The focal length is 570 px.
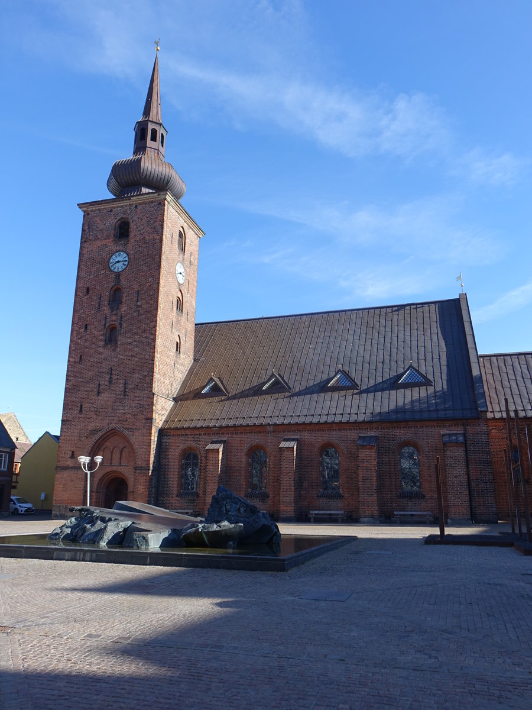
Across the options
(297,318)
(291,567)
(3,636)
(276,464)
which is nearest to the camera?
(3,636)

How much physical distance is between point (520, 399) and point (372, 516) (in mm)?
9641

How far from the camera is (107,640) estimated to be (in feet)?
19.7

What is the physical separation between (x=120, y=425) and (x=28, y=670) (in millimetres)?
24995

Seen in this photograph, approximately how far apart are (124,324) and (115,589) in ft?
76.3

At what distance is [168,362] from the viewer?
3114 cm

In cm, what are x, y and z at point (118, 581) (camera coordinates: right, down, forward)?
(-256, 393, 988)

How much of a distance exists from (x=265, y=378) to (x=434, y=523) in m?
11.3

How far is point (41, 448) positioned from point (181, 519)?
106 ft

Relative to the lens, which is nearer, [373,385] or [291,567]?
[291,567]

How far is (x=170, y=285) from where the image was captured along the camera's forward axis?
3206 cm

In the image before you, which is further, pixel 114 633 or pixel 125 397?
pixel 125 397

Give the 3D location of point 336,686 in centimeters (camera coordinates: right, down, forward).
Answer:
(58, 273, 469)

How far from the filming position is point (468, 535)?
17.3 meters

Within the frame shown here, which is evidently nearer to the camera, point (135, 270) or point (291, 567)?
point (291, 567)

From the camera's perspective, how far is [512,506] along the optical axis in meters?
16.6

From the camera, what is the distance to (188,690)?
15.2ft

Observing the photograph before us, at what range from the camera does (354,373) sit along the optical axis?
29.2m

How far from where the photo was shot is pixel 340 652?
5539 mm

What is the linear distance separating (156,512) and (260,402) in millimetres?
12543

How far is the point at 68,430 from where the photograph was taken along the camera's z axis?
30.5 meters

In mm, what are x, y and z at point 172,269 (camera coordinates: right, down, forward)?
(-5304, -4867, 32406)

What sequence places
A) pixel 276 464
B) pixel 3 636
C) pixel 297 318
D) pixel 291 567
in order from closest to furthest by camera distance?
pixel 3 636 < pixel 291 567 < pixel 276 464 < pixel 297 318
